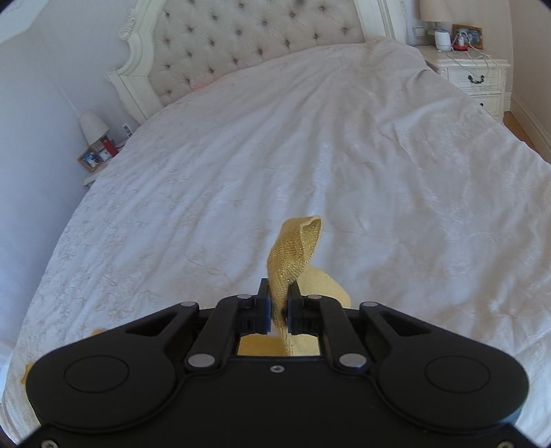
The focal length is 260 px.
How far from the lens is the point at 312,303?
9.9cm

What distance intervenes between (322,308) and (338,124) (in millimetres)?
623

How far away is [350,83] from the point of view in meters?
0.724

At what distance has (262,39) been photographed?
3.490 ft

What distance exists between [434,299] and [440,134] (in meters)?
0.374

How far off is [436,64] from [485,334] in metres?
1.176

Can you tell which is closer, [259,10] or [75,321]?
[75,321]

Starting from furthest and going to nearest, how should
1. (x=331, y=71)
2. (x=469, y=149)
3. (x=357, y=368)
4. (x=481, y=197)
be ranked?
(x=331, y=71), (x=469, y=149), (x=481, y=197), (x=357, y=368)

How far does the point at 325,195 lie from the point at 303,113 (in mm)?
365

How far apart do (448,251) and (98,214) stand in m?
1.068

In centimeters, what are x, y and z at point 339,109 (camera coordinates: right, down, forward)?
(16.8, -33.3, 66.0)

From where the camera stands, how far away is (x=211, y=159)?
737mm

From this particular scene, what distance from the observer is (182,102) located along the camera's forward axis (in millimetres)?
1165

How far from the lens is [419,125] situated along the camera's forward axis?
484 mm

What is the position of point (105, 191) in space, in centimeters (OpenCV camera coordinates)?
(-74.0, -15.3, 89.9)

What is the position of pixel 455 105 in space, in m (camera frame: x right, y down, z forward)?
(0.434, -0.300, 0.474)

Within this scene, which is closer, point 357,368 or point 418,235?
point 357,368

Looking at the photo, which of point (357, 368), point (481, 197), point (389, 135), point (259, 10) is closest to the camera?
point (357, 368)

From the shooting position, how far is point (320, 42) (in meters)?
1.041

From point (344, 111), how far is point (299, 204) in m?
0.342

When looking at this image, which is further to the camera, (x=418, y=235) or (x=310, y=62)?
(x=310, y=62)

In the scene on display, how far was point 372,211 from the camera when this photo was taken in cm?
41.5

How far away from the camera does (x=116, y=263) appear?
1.954ft
